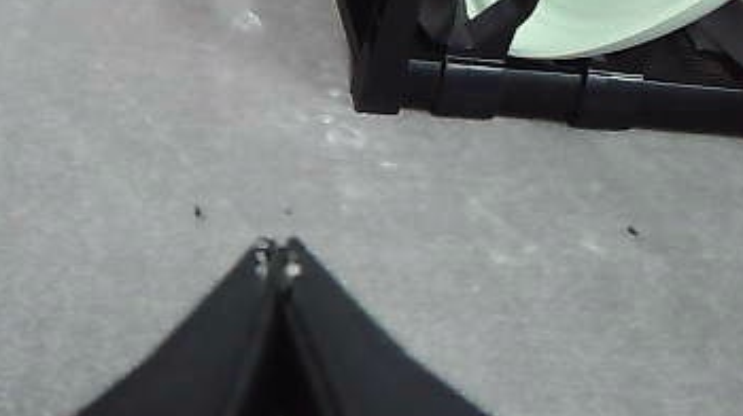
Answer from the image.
(1) Compute the distance along the gripper's forward axis from the finger tips to the rack seen at (716, 75). Report lengths in centimetres.
Solution: about 24.7 centimeters
(2) From the jaws, how far left or right is the rack seen at (716, 75)? Report lengths in centimetres.
Solution: right by 17.5 centimeters
